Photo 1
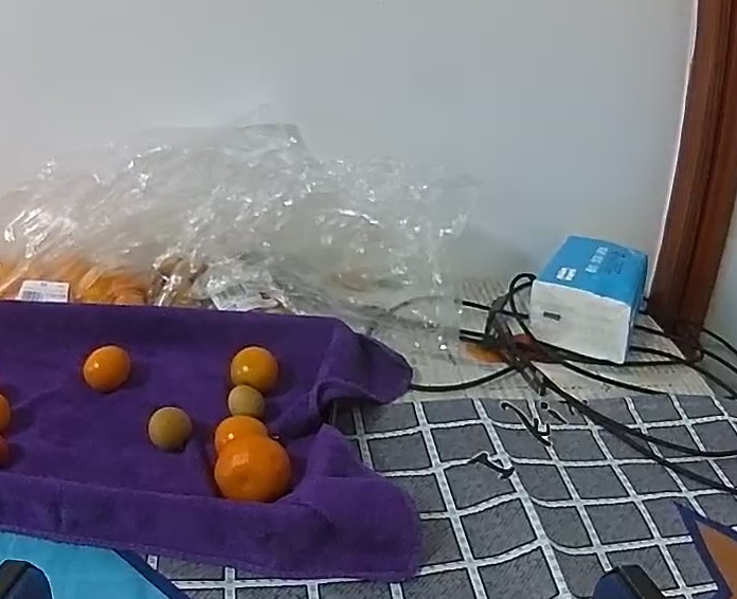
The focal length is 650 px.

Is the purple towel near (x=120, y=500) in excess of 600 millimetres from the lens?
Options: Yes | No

No

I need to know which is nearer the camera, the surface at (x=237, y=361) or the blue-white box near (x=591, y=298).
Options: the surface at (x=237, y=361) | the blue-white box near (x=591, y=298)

the surface at (x=237, y=361)

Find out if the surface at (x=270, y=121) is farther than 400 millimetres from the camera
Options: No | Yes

Yes

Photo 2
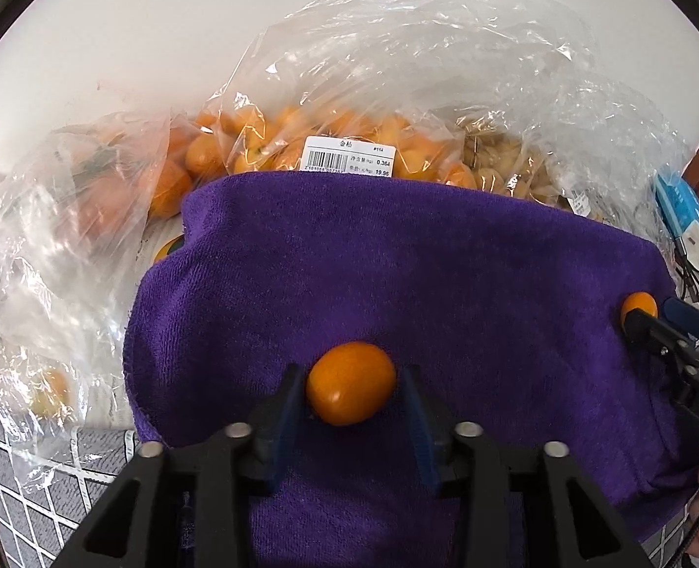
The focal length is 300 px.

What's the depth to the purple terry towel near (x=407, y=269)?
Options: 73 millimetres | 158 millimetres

158 millimetres

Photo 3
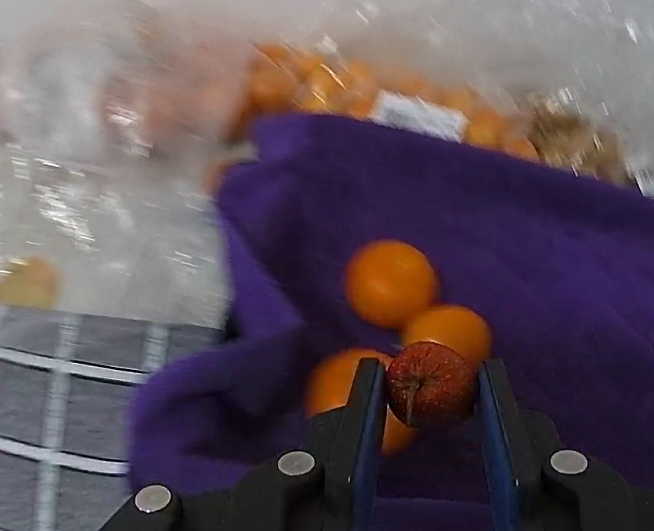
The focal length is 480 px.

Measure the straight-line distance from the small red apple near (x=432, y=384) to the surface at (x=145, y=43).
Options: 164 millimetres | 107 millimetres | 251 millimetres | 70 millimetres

251 millimetres

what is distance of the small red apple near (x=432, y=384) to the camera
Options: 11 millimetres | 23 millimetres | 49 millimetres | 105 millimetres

105 millimetres

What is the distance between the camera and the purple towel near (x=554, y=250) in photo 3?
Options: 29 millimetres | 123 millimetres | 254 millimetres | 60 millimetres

254 millimetres

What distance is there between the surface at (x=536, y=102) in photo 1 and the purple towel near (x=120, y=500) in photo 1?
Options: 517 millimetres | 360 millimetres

517 millimetres

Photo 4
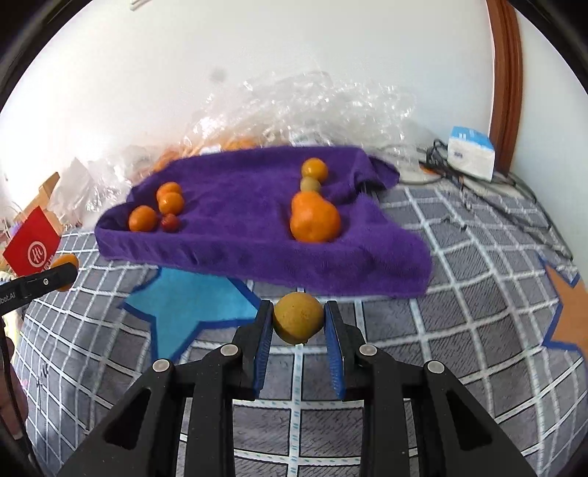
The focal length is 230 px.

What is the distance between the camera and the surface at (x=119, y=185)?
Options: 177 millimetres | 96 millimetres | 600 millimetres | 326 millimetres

326 millimetres

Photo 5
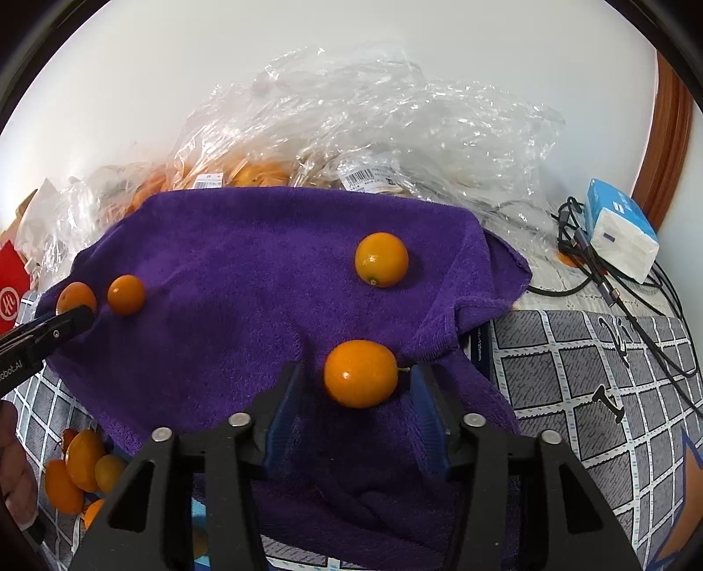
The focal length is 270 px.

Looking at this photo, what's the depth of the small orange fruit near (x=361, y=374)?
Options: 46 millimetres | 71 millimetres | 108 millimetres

108 millimetres

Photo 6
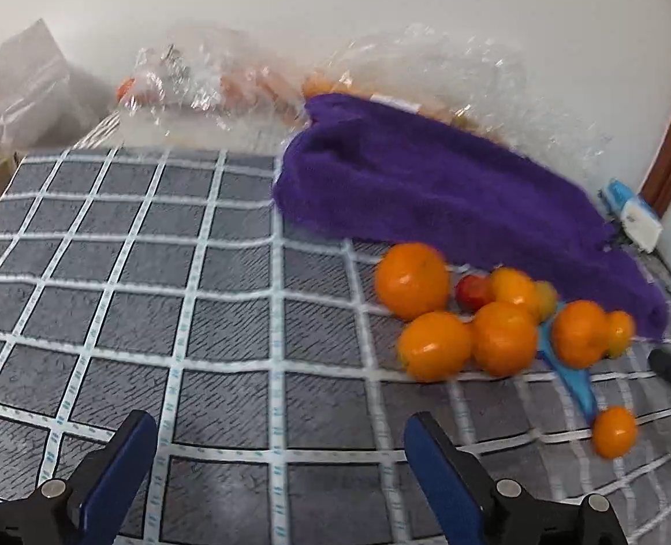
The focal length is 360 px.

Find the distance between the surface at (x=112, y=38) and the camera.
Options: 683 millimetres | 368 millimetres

368 millimetres

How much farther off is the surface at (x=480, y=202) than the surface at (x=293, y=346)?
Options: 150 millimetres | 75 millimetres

150 millimetres

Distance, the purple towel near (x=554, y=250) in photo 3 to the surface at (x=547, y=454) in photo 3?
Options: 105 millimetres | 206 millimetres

206 millimetres

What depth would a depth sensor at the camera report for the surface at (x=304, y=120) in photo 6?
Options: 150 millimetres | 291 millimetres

291 millimetres

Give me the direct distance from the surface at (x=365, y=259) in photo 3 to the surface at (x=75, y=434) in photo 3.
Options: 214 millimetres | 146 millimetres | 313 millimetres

146 millimetres

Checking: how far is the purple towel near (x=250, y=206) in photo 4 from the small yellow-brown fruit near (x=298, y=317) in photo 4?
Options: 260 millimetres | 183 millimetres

183 millimetres

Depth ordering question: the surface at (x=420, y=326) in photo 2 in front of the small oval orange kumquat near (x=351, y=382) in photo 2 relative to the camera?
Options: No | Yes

No

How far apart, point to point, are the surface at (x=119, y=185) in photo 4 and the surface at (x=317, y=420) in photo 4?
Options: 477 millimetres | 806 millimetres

477 millimetres

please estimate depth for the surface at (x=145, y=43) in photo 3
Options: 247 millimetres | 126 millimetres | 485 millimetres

247 millimetres

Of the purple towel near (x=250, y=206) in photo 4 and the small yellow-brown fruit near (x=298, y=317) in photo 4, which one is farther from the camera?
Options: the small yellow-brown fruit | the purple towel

the purple towel

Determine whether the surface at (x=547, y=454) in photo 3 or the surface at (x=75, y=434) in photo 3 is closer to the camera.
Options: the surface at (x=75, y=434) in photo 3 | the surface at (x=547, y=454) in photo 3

the surface at (x=547, y=454) in photo 3

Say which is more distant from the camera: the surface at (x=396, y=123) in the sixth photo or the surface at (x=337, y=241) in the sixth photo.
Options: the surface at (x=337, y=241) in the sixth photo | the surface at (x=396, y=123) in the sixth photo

the surface at (x=396, y=123) in the sixth photo

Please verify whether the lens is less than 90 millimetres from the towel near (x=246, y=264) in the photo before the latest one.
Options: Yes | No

No

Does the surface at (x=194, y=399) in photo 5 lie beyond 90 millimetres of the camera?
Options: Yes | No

Yes

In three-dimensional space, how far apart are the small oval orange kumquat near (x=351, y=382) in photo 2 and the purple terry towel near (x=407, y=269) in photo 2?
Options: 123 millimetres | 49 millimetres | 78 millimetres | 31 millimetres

78 millimetres

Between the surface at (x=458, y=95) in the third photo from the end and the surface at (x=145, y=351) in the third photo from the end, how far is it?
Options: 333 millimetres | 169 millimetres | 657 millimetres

657 millimetres

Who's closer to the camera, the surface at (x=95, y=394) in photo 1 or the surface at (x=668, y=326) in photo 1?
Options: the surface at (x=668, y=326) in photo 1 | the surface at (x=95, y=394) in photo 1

the surface at (x=95, y=394) in photo 1

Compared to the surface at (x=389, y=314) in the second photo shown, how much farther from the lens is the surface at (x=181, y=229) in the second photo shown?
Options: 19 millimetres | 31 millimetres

31 millimetres

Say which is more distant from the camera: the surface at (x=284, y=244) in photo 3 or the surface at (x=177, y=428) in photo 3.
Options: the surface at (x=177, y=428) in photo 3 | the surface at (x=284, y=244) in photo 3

the surface at (x=284, y=244) in photo 3

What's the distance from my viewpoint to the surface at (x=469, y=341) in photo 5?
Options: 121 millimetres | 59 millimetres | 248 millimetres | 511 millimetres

121 millimetres

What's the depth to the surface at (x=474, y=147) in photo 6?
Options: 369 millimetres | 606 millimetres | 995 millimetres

369 millimetres

